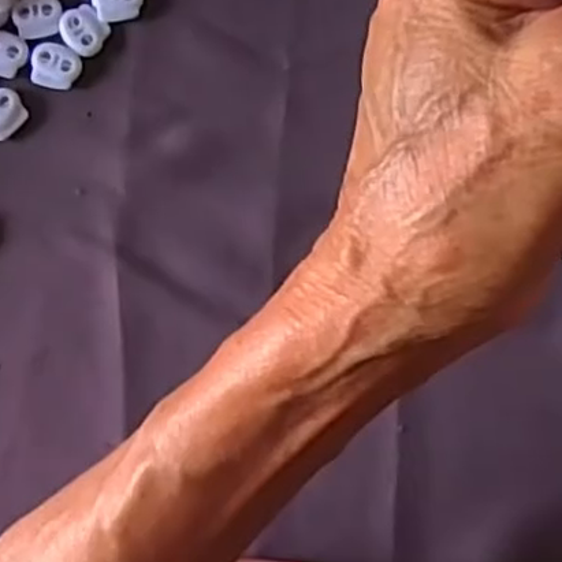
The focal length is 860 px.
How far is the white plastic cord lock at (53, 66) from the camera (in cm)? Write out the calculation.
Opposite edges: (30, 66), (82, 66)
Actual span: about 2.3 cm
Span in the image = 82 - 30 = 52 px
Depth = focal length * actual span / span in the image = 860 * 2.3 / 52 = 38.0 cm
